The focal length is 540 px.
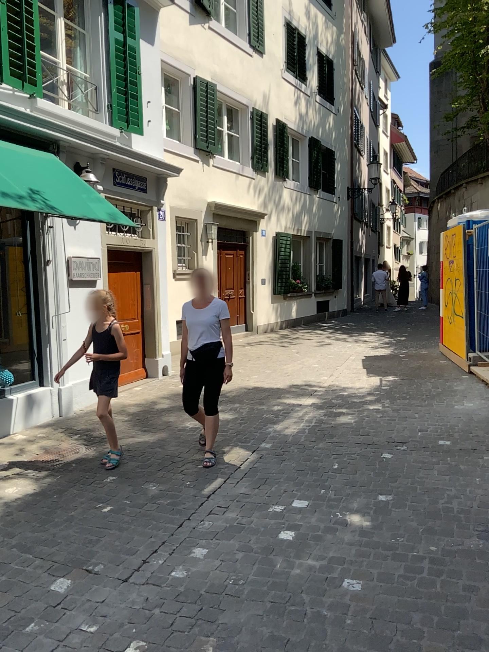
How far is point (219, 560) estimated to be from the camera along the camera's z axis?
2.98 m

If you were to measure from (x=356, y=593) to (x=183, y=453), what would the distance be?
7.77 ft

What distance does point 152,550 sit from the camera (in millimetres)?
3117

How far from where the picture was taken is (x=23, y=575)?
288cm

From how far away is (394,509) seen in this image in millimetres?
3467

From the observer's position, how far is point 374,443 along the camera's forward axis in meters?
4.77

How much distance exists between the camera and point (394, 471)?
4.11m

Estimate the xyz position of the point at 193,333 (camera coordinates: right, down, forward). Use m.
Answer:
(-0.43, 0.08, 4.54)

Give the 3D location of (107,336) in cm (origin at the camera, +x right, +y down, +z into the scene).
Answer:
(-113, 10, 443)

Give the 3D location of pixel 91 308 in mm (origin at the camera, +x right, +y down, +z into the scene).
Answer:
(-1275, -132, 4500)

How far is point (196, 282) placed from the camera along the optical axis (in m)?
4.50

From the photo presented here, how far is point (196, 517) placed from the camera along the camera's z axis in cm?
352

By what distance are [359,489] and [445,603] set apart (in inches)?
52.5

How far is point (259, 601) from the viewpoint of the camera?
2604mm

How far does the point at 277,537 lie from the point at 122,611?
1003mm
